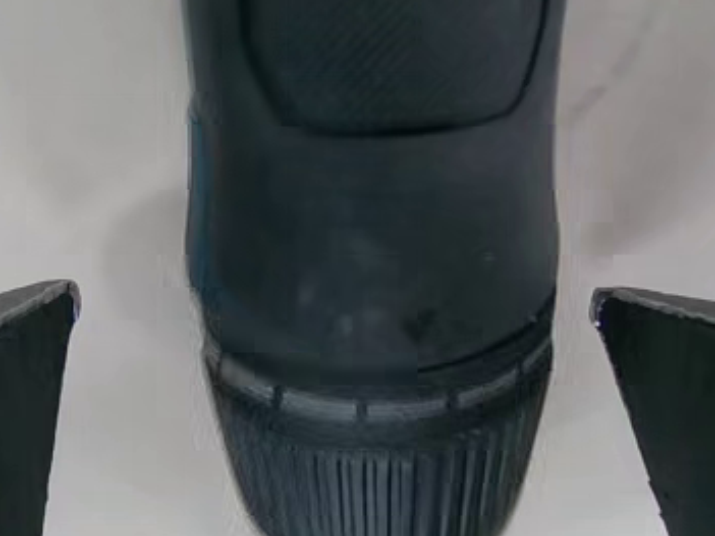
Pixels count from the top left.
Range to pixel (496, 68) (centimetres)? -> 7.0 cm
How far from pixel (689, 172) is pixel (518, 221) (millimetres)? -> 31 mm
